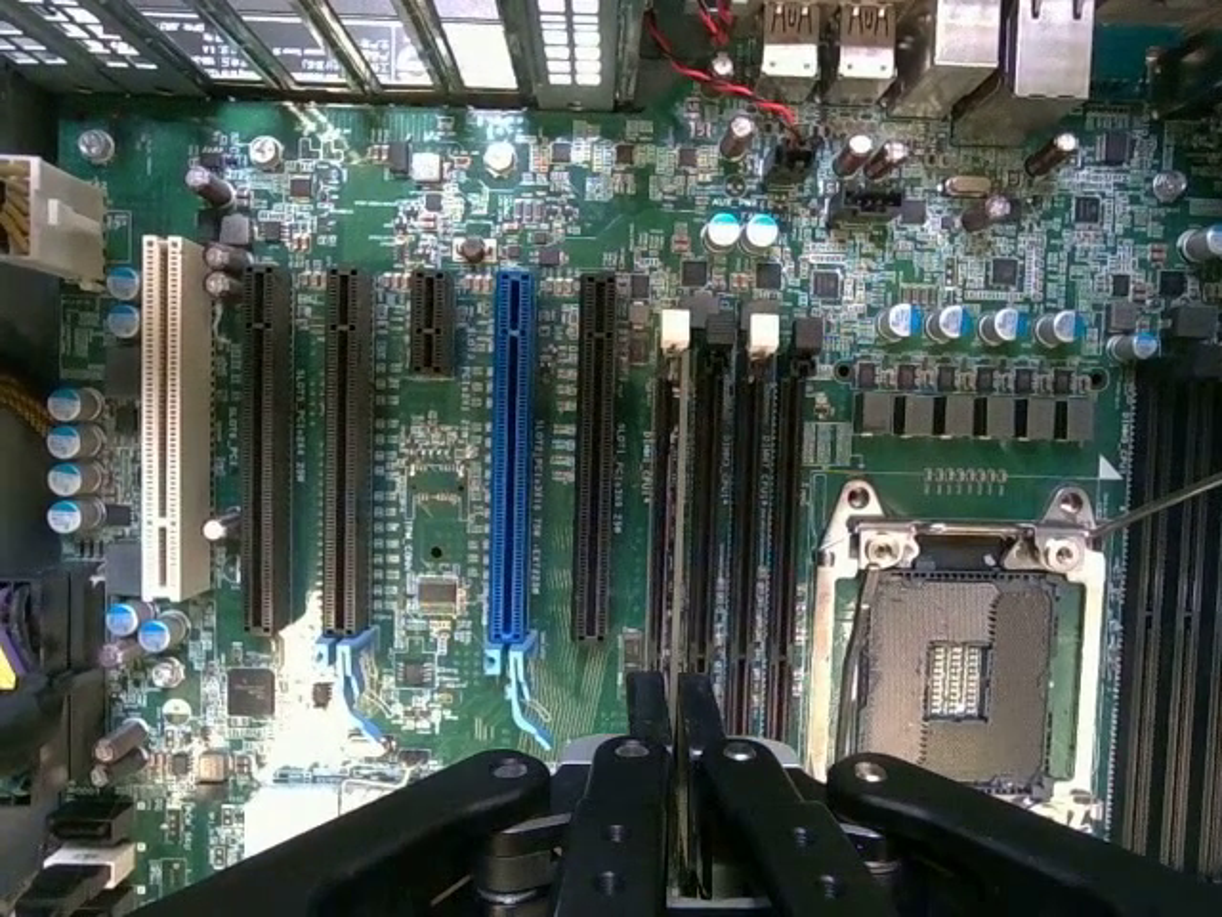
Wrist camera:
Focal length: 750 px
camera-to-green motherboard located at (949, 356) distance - 191 millimetres
